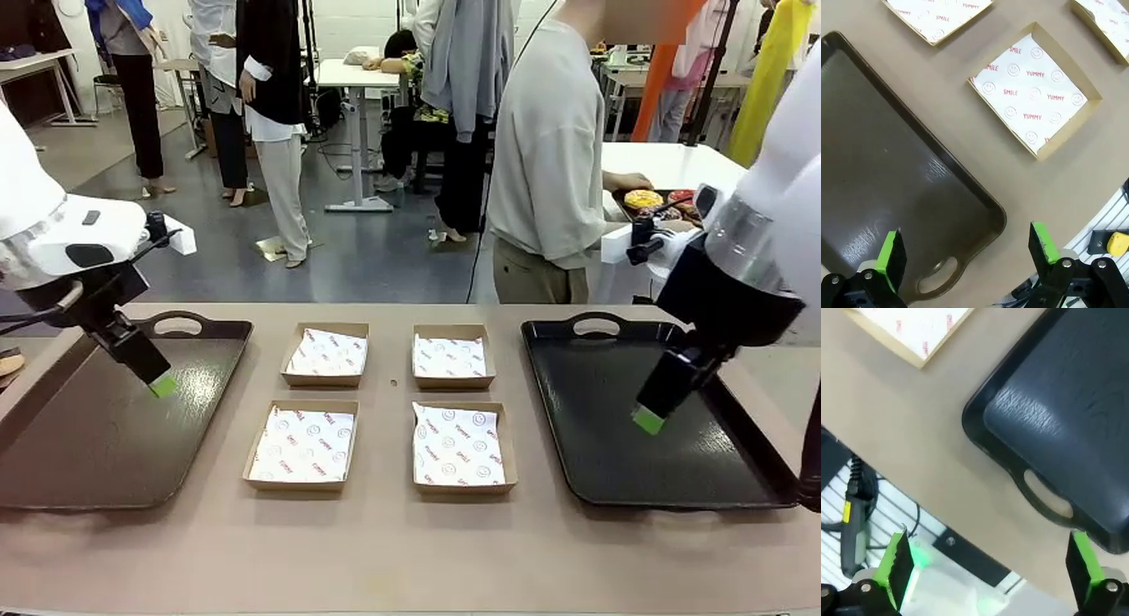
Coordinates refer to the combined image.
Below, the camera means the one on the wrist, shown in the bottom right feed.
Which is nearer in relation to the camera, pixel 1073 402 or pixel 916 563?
pixel 1073 402

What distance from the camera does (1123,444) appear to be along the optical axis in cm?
33.1

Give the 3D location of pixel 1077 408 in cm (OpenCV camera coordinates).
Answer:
(12.1, -6.3, 32.2)

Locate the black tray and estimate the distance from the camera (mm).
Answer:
(1110, 398), 318 mm

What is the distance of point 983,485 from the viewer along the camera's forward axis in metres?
0.35

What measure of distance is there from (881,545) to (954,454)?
30.2cm

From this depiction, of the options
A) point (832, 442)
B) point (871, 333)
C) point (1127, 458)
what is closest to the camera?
point (871, 333)

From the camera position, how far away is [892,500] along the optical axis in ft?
1.68

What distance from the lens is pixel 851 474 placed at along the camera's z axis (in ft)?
1.58

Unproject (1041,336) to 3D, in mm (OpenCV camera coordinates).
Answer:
(76, -144, 304)

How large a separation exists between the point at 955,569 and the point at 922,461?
0.897 feet

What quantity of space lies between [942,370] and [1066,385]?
14.5 cm

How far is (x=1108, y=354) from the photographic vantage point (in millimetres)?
306

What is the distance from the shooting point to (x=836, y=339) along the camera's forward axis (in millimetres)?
313

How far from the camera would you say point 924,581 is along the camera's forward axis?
0.52 meters

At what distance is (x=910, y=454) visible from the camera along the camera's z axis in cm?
34.2

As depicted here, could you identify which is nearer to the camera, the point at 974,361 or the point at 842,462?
the point at 974,361

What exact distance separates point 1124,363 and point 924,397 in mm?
246
